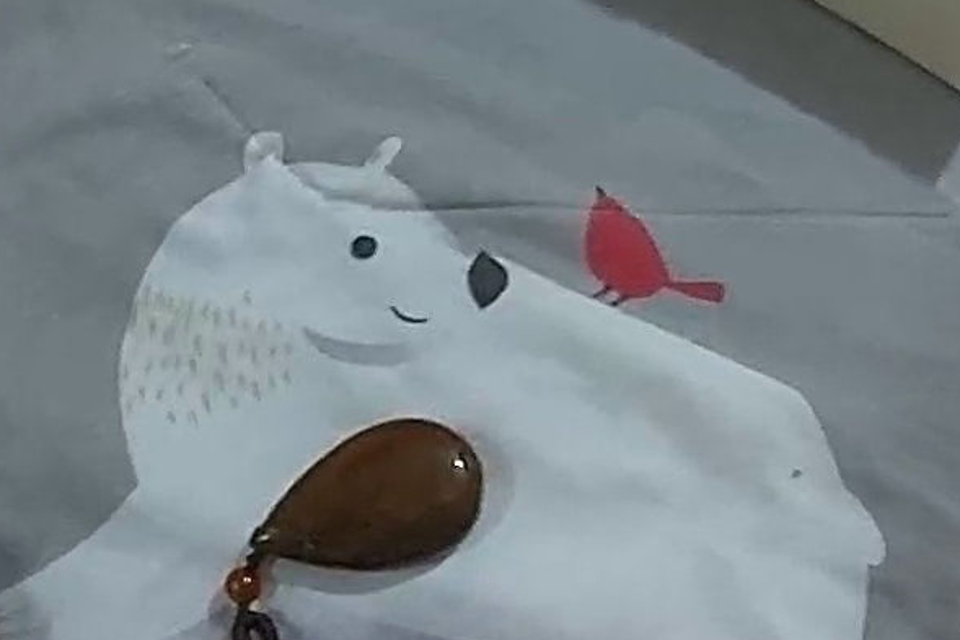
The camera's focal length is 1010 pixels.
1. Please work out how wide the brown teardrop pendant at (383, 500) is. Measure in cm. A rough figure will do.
3
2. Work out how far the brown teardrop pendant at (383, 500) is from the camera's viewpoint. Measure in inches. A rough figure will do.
7
